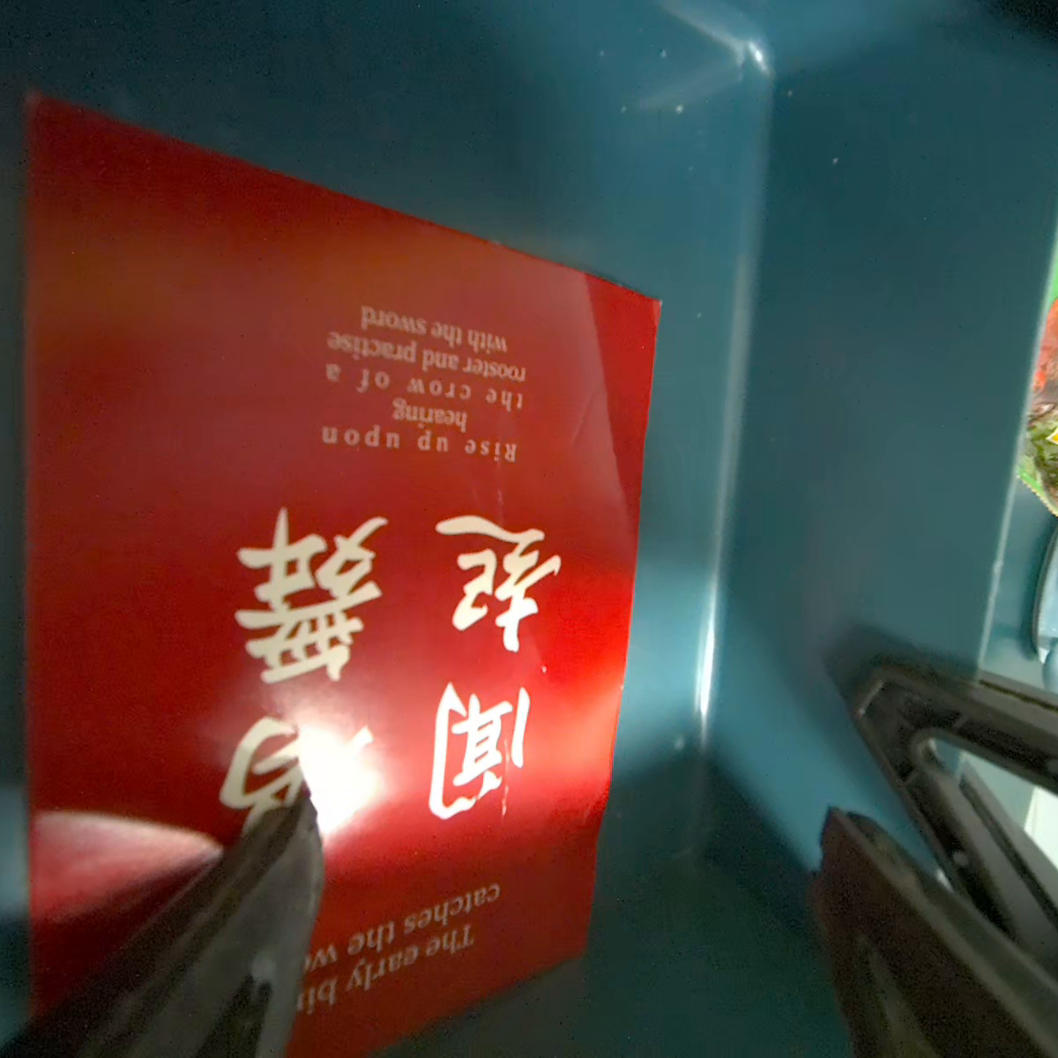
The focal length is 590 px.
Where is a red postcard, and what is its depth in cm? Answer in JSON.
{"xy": [340, 402], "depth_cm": 8.7}
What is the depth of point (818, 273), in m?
0.126
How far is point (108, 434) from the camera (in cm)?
7.2
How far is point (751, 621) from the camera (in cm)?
14.5
